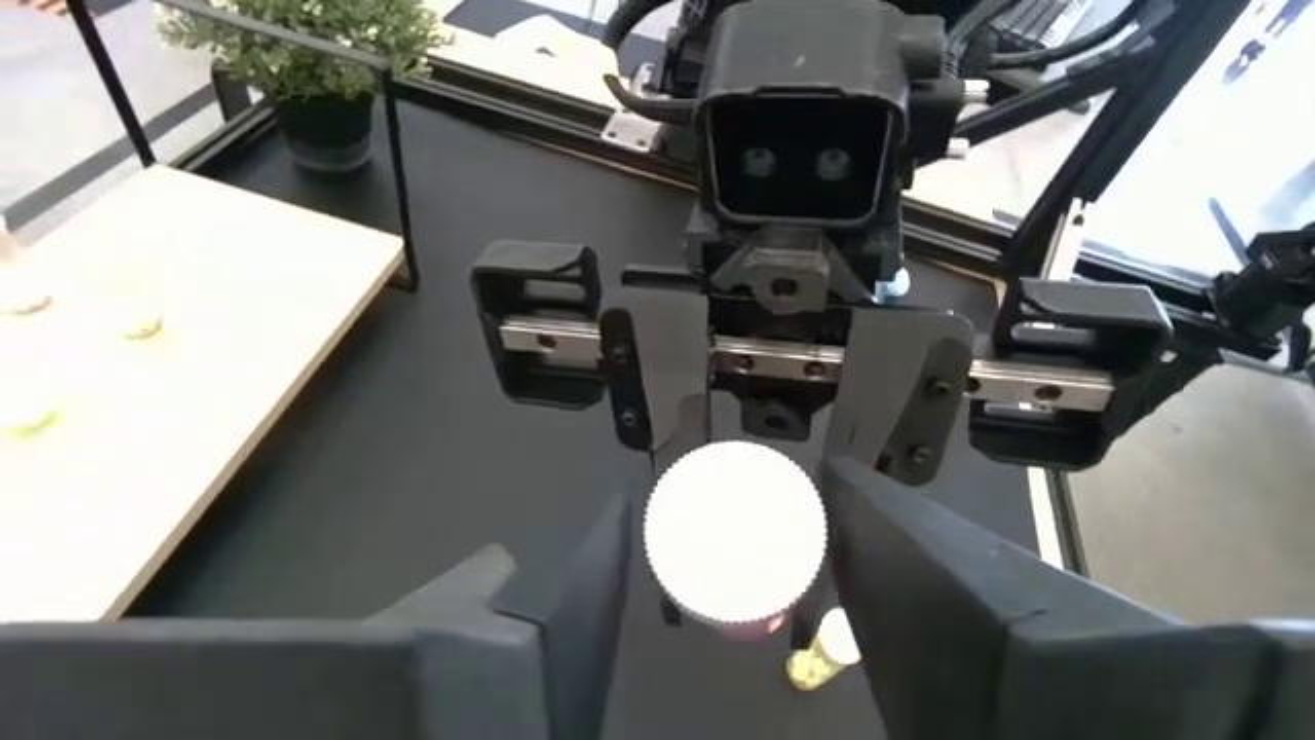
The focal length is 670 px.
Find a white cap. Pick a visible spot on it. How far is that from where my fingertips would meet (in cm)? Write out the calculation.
Where the fingertips would meet: pixel (724, 493), depth ≈ 11.0 cm
White cap: pixel (738, 533), depth ≈ 9.3 cm
Forward = object depth - fingertip depth = 9.3 - 11.0 = -1.7 cm
Right of the fingertips ≈ 0.1 cm
Down from the fingertips ≈ 0.3 cm
Total distance = √(forward² + right² + down²) = √((-1.7)² + 0.1² + 0.3²) = 1.7 cm
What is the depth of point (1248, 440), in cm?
187.4
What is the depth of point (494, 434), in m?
0.45
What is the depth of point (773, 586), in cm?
9.0
